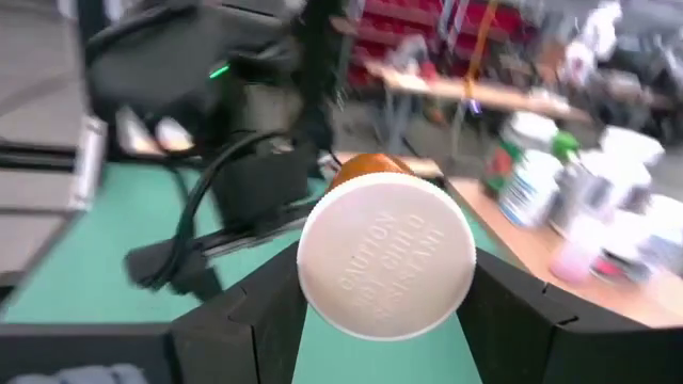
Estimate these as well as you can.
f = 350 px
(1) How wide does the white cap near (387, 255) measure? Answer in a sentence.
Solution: To grasp the white cap near (387, 255), the gripper must open about 0.045 metres.
